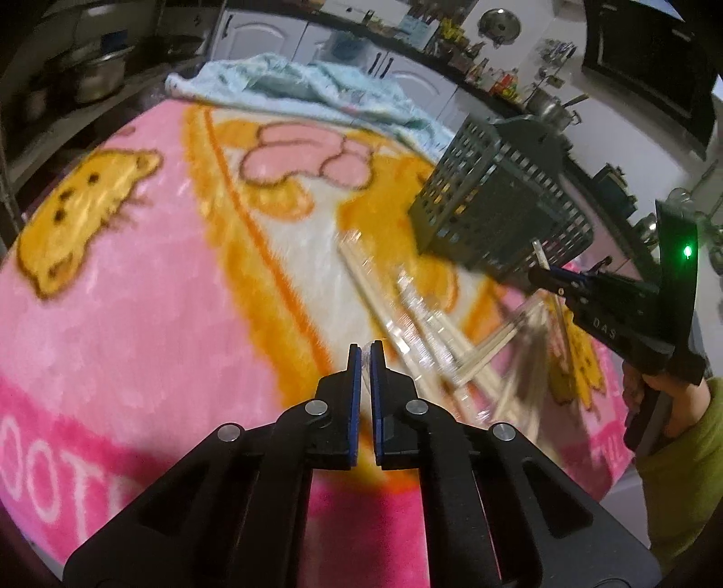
The camera sees the spot at pixel [338, 505] at a depth of 0.103 m.
As for the spot at pixel [315, 444] and the spot at pixel [371, 274], the farther away is the spot at pixel [371, 274].
The actual distance between the spot at pixel [220, 260] and the spot at pixel [315, 444] is close to 0.128 m.
The range from the camera to the spot at pixel [329, 485] is 0.108 m.
Checking the spot at pixel [220, 260] against the spot at pixel [295, 521], the one with less depth is the spot at pixel [295, 521].
The spot at pixel [295, 521] and the spot at pixel [338, 505] sit about 0.085 m from each other.
Taking depth into account, the spot at pixel [329, 485] and the spot at pixel [202, 236] are 0.162 m apart.
